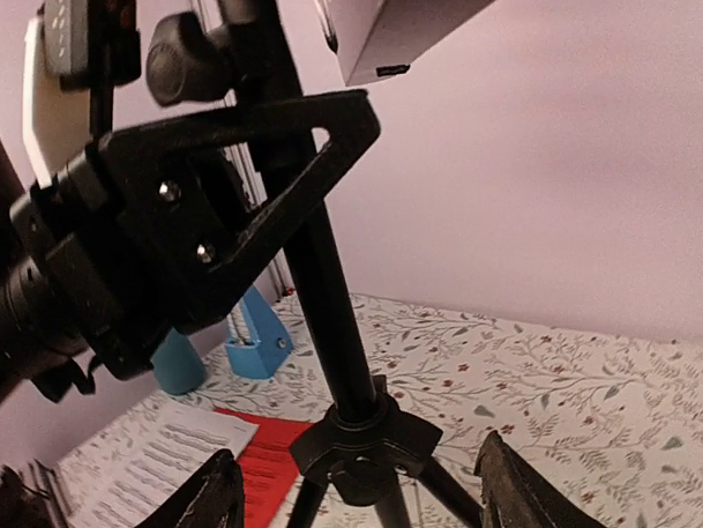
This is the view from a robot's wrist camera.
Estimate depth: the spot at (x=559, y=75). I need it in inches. 17.2 inches.
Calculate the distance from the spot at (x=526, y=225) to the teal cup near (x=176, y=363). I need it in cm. 64.3 centimetres.
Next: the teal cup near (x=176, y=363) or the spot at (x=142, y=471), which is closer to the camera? The spot at (x=142, y=471).
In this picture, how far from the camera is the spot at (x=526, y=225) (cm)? 56.6 centimetres.
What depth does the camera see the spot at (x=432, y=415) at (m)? 0.502 metres.
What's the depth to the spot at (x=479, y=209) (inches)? 23.9 inches.
